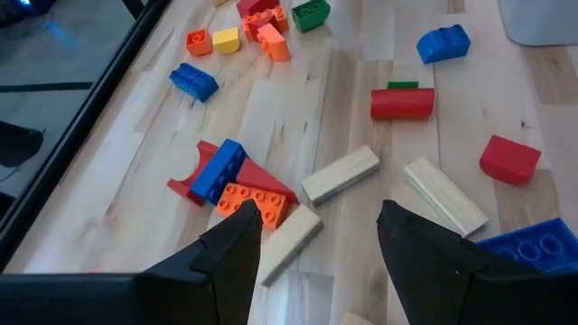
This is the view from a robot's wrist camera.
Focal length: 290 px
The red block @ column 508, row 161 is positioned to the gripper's right.
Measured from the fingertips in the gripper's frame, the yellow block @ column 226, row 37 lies 10.6 centimetres to the left, 8.5 centimetres up and 36.2 centimetres forward.
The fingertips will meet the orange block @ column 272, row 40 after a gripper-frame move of 3.7 centimetres to the left, 7.9 centimetres up and 31.5 centimetres forward.
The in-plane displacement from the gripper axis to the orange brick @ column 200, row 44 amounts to 14.6 centimetres to the left and 7.6 centimetres up.
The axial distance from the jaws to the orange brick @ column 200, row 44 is 36.5 centimetres.
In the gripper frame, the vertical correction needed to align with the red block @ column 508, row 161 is 2.5 centimetres down.
